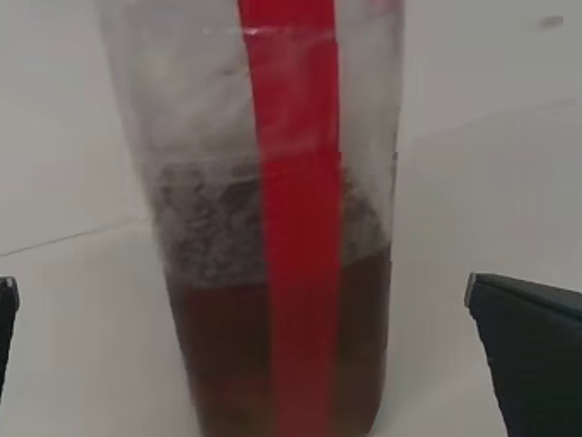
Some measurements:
> Quick one: depth of the surface at (267, 166)?
108 mm
> How far from the surface at (250, 292) is the surface at (337, 38)?
47 mm
> What's the straight distance from the surface at (267, 166) over to the surface at (318, 197)?
11 mm
> Depth estimate for the surface at (318, 197), please.
113 mm
> How far is the surface at (507, 408) from where the picture was taken?
96 mm
> Next: depth of the surface at (250, 292) minus depth of the surface at (337, 38).
22 mm
> How far from the camera would you say the surface at (550, 417) is?
84 mm
